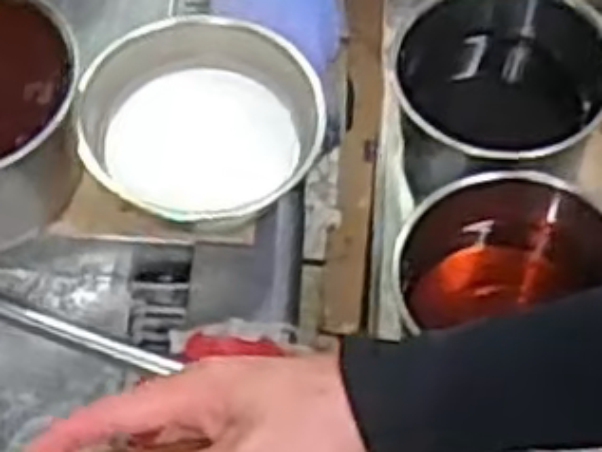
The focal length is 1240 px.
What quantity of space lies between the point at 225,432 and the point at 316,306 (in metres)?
1.178

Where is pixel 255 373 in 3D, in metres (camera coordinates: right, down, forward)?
(-0.021, 0.066, 0.560)

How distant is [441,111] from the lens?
999mm

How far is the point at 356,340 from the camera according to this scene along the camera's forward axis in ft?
1.871

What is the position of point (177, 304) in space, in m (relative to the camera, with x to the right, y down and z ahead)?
(-0.093, 0.059, 0.928)

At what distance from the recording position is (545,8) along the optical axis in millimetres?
925

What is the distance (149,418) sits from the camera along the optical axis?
22.50 inches

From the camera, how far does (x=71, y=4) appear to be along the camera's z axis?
42.63 inches

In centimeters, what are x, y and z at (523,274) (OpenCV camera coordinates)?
(15.4, 3.4, 88.3)

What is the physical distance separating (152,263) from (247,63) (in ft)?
0.536

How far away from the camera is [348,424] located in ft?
1.780

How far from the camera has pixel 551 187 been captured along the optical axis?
85.4 cm

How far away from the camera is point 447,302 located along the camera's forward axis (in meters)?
0.881

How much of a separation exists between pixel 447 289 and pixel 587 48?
0.215 m

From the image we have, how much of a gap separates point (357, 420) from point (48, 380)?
0.408 metres

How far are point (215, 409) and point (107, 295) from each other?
38.8cm

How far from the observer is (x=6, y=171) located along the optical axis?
0.826 m
